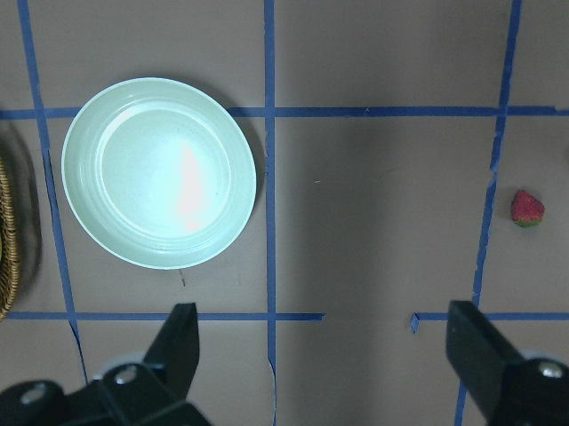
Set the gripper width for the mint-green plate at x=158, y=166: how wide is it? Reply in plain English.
Width-wise, the mint-green plate at x=158, y=166 comes in at 19 cm.
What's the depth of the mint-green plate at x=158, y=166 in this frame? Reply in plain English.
Looking through the camera, the mint-green plate at x=158, y=166 is about 44 cm away.
